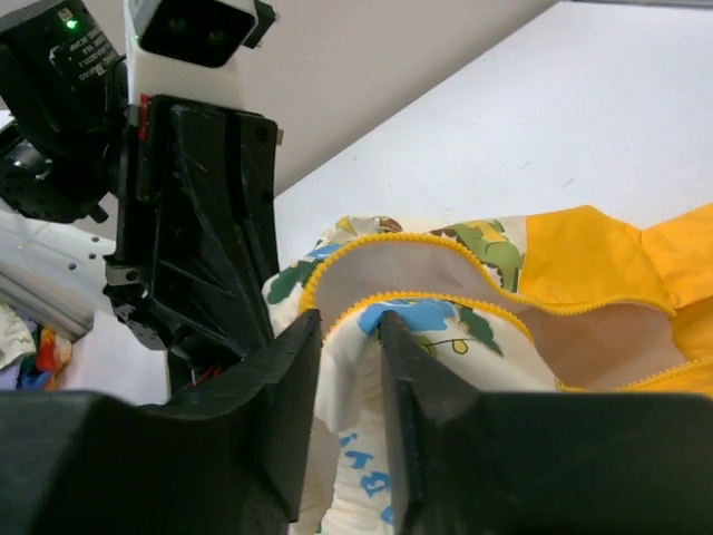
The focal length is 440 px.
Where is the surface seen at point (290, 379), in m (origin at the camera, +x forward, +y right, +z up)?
(0.094, -0.016, -0.025)

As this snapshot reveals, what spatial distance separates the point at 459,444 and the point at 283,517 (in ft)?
0.21

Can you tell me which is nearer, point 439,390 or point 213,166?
point 439,390

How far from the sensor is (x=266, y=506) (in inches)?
2.98

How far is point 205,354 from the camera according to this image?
49.3cm

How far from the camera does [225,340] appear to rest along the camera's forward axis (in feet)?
0.69

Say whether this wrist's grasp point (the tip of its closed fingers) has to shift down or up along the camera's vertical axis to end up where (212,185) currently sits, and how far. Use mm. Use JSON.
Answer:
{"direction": "up", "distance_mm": 55}

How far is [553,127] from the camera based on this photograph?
0.54 m

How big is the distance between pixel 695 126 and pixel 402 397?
1.677 feet

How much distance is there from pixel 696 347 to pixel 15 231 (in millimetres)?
582

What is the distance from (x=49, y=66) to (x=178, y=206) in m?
0.10

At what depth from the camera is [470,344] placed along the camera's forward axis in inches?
5.88

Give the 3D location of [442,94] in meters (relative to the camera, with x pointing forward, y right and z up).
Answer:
(0.729, 0.128, 0.285)

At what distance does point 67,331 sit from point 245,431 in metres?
0.80

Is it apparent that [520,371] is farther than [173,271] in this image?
No

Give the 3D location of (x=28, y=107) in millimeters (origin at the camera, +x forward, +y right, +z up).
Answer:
(234, -183, 85)

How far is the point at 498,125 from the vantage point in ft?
1.95

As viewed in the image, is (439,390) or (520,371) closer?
(439,390)

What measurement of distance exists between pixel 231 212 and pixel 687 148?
0.44 meters

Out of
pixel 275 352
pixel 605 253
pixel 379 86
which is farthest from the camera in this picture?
pixel 379 86

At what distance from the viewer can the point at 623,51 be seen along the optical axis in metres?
0.58

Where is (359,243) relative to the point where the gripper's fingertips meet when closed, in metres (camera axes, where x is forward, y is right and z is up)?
(0.035, 0.003, 0.028)

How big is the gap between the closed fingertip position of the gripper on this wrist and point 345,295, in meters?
0.04

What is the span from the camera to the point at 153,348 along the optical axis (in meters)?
0.47

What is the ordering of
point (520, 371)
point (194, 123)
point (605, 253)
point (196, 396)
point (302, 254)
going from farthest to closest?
point (302, 254) → point (605, 253) → point (194, 123) → point (520, 371) → point (196, 396)

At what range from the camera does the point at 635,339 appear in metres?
0.31

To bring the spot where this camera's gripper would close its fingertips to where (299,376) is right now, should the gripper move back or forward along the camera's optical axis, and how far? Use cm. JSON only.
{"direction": "back", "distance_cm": 4.4}
